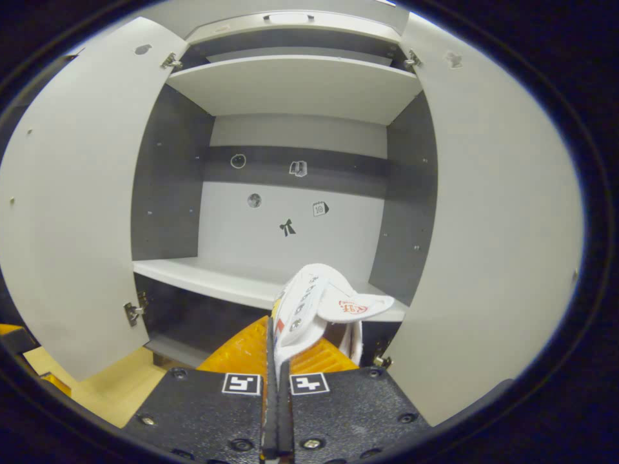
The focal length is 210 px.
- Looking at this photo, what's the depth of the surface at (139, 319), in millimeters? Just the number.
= 262
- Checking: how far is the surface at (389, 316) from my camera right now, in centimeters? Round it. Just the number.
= 25
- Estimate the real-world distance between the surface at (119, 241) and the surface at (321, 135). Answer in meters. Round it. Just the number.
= 0.52
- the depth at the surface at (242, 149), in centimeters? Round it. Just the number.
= 50
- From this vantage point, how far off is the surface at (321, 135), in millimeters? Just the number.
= 485
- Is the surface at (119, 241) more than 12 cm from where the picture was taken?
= Yep
